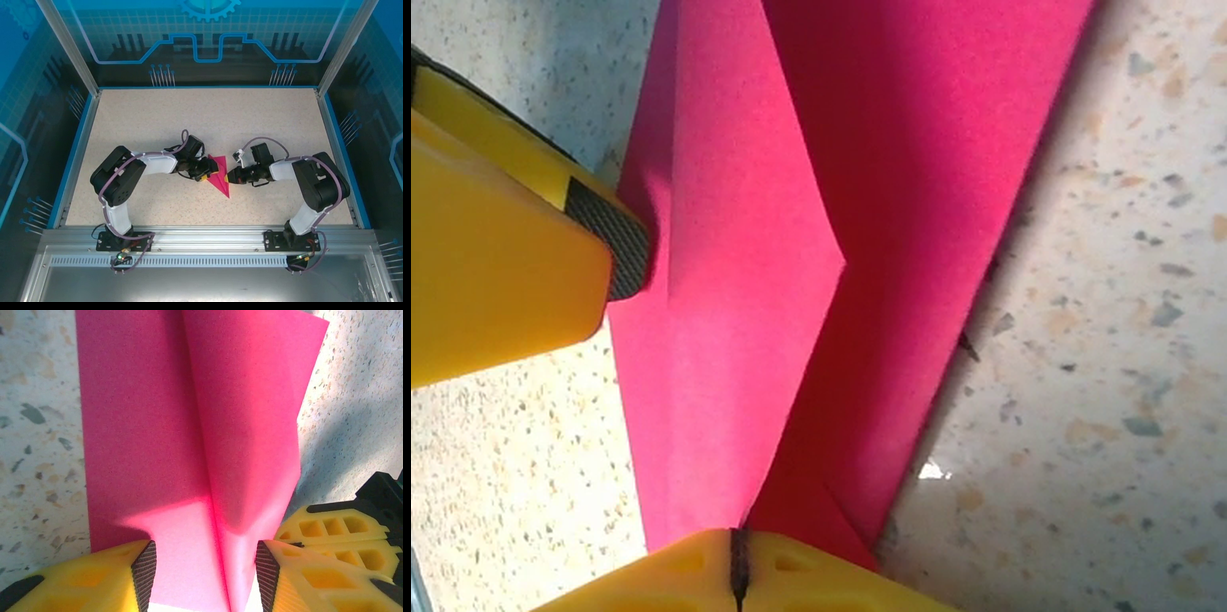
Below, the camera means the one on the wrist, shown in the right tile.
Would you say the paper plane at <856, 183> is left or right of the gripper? Right
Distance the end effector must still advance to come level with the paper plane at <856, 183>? Approximately 0.9cm
